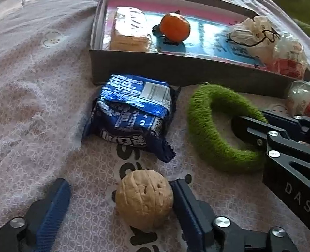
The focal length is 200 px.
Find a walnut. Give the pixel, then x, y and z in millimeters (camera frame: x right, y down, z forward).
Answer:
(144, 199), at (-5, 37, 98)

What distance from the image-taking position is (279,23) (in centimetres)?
44.2

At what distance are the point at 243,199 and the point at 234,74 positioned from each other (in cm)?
12.0

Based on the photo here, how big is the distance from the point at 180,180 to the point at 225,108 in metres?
0.087

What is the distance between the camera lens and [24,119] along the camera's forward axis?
0.128 metres

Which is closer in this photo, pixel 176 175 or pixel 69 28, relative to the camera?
pixel 176 175

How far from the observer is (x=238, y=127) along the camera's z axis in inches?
6.14

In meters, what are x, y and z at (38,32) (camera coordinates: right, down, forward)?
(-0.139, -0.119, 0.199)

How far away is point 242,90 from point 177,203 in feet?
0.502

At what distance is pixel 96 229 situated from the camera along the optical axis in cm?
10.0

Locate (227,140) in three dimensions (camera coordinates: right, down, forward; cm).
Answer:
(5.9, 1.1, 15.5)

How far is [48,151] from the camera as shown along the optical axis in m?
0.120

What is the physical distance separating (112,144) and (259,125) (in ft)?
0.360

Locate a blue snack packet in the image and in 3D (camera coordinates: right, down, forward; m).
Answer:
(134, 114), at (-0.013, -0.007, 0.128)

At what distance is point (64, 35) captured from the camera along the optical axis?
204mm

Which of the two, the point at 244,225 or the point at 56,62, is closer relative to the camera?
the point at 244,225

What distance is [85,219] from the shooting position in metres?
0.102

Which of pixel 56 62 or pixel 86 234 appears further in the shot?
pixel 56 62

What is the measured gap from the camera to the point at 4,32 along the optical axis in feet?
0.640
